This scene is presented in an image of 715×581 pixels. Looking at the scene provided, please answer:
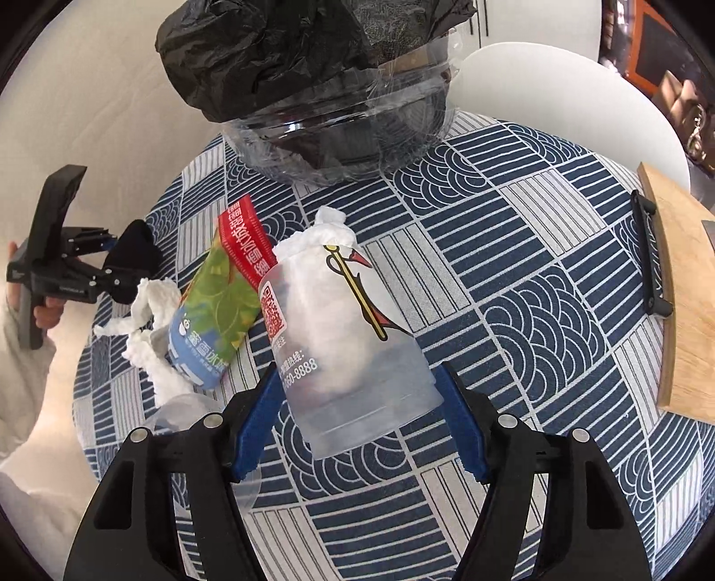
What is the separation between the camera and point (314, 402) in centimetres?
8.8

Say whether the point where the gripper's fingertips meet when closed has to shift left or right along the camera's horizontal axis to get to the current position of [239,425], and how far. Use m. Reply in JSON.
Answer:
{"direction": "left", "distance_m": 0.038}

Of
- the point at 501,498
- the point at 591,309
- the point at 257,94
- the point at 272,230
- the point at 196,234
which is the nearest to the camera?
the point at 501,498

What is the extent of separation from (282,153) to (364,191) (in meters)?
0.074

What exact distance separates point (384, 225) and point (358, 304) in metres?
0.113

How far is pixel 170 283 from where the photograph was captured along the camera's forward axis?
0.209 m

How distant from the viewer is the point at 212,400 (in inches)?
6.66

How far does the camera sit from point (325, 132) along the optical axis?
0.514 ft

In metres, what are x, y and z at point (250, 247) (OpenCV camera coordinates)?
(-0.070, -0.032, 0.169)

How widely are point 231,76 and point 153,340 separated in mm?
200

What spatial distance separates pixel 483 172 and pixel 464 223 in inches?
2.37

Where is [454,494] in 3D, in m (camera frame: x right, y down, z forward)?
(0.054, 0.110, 0.116)

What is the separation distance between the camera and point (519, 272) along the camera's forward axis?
0.157 m

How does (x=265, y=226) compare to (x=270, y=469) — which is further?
(x=265, y=226)

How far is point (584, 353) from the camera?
0.408 feet

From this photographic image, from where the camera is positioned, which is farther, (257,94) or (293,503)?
(293,503)

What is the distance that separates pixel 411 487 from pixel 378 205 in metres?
0.195

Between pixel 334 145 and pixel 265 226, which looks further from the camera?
pixel 265 226

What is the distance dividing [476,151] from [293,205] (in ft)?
0.567

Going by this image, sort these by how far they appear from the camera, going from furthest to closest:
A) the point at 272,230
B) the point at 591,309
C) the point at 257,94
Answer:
the point at 272,230
the point at 591,309
the point at 257,94

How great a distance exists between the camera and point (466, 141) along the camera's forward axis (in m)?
0.214

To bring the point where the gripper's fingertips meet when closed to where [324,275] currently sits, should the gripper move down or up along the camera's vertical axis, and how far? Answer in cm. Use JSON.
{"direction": "up", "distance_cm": 4.4}

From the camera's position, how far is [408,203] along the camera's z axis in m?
0.199

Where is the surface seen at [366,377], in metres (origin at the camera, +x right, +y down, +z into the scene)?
(0.003, 0.026, 0.086)

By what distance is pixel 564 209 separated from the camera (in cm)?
16.4

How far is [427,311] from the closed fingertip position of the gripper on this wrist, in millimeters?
61

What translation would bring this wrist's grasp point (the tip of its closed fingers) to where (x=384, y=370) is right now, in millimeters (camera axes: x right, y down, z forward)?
(8, -12, -41)
